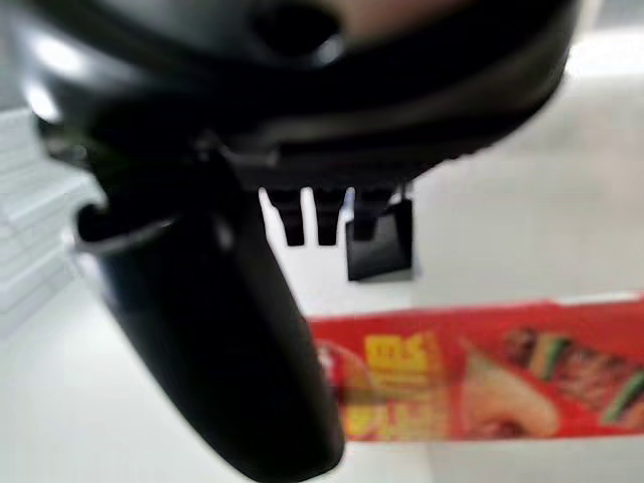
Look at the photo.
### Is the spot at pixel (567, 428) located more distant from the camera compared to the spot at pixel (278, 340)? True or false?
True.

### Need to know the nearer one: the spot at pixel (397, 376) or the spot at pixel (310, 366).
The spot at pixel (310, 366).

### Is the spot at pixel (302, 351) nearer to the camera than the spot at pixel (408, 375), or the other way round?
The spot at pixel (302, 351).

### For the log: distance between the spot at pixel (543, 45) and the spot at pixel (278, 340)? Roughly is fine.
Roughly 7cm.

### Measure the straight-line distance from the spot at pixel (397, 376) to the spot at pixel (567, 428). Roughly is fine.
Roughly 7cm.

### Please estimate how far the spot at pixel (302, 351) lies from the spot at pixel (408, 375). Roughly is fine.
Roughly 8cm.

